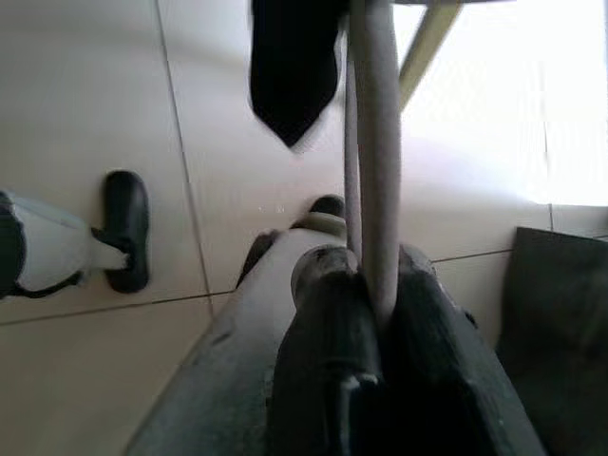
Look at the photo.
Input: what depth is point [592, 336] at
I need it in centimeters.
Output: 52 centimeters
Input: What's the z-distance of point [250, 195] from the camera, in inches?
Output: 24 inches
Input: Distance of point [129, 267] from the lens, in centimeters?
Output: 58 centimeters
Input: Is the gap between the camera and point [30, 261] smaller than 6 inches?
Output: no
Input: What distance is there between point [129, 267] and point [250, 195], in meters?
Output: 0.21 meters
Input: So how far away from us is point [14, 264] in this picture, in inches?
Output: 12 inches
